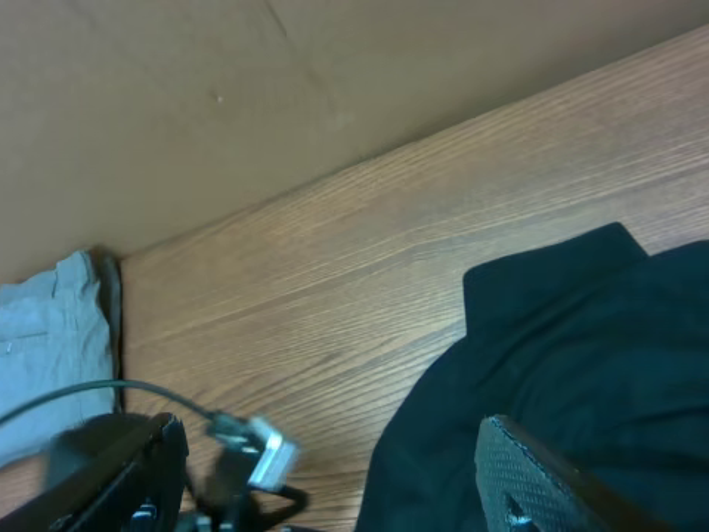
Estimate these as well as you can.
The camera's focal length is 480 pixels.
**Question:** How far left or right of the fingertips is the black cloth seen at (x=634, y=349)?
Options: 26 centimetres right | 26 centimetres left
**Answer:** 26 centimetres right

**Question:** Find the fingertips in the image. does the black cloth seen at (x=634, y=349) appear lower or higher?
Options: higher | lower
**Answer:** higher

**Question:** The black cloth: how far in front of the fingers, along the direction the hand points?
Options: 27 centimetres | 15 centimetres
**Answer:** 27 centimetres

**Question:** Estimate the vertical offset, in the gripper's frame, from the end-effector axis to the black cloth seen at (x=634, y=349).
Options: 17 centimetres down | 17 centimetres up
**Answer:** 17 centimetres down

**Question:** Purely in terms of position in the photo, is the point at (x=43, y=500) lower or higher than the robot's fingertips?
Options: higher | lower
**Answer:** lower

